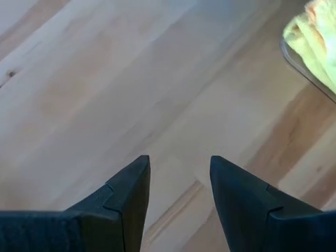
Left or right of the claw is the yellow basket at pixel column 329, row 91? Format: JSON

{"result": "right"}

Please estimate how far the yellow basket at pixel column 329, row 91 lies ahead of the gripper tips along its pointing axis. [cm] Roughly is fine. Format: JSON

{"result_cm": 12}

